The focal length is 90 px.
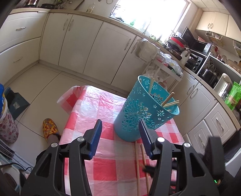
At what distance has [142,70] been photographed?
1.01 metres

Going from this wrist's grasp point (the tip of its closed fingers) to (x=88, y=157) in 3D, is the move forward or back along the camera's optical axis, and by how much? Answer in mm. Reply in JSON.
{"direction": "back", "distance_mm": 67}

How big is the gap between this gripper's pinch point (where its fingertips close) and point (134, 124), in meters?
0.08

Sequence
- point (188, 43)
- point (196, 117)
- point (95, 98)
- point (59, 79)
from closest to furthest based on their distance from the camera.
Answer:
point (95, 98)
point (196, 117)
point (59, 79)
point (188, 43)

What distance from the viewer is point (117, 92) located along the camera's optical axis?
1207mm

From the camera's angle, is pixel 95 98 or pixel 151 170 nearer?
pixel 151 170

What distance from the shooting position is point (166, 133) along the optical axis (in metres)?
0.35

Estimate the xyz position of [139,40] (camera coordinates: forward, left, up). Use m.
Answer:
(0.805, -0.204, 0.581)

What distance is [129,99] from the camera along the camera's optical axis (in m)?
0.22

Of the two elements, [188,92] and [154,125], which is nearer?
[154,125]

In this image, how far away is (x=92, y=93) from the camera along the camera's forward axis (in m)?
0.33

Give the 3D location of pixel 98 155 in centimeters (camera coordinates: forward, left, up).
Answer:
(18.3, 5.1, -13.2)

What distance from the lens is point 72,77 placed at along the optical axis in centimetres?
102.3

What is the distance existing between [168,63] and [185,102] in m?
0.47

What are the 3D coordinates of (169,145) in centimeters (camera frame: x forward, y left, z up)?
(6.4, -4.2, -4.1)

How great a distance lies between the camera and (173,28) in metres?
1.10

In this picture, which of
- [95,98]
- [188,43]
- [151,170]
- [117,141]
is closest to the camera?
[151,170]

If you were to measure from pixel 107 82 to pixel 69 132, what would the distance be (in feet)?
3.21

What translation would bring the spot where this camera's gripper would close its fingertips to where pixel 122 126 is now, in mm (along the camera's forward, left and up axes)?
(101, -8, -37)

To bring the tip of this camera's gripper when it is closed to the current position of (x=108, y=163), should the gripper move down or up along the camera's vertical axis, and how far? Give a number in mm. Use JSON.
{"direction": "down", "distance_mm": 118}

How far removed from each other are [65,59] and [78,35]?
32.1 cm

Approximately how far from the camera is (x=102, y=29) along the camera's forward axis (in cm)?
73.0

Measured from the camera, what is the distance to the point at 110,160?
18.5 centimetres

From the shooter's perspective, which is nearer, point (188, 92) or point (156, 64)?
point (156, 64)

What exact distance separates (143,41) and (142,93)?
0.78 meters

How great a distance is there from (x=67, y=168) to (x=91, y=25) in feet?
3.46

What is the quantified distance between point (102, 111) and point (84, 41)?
0.87 meters
